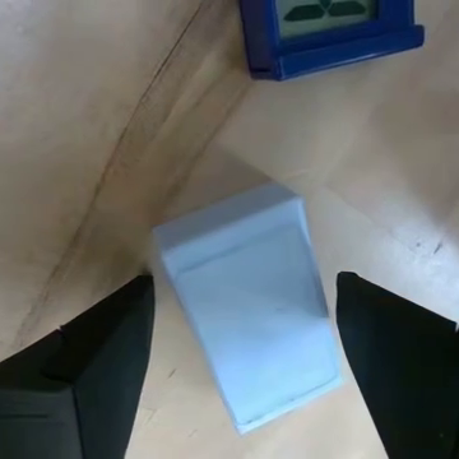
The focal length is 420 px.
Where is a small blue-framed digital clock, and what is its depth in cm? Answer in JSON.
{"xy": [309, 36], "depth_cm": 8.3}
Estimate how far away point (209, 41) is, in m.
0.090
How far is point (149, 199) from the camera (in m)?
0.100
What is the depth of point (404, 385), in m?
0.075
